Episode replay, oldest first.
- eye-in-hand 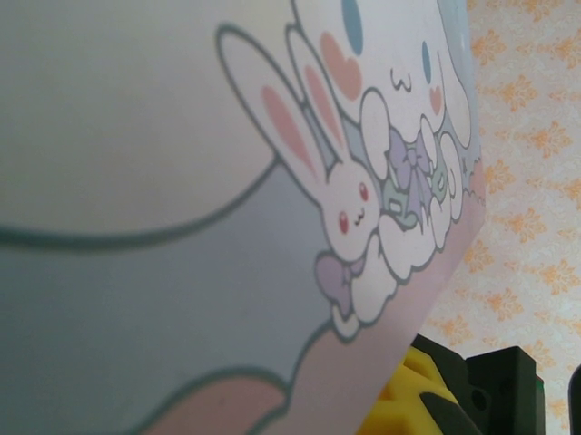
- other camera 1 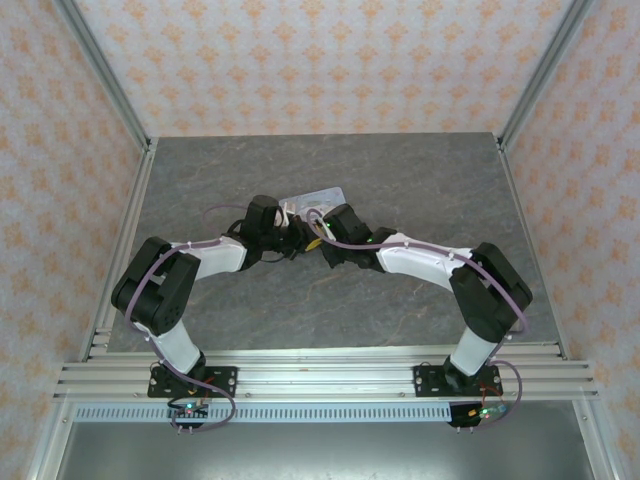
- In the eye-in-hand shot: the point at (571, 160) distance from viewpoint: 56.2cm
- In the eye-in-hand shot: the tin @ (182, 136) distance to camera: 4.3cm
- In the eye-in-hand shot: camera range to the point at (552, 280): 57.7cm
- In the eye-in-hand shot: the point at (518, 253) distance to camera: 59.6cm
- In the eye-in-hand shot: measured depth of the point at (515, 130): 59.5cm
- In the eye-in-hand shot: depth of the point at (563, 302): 57.2cm
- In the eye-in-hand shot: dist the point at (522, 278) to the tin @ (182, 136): 69.6cm
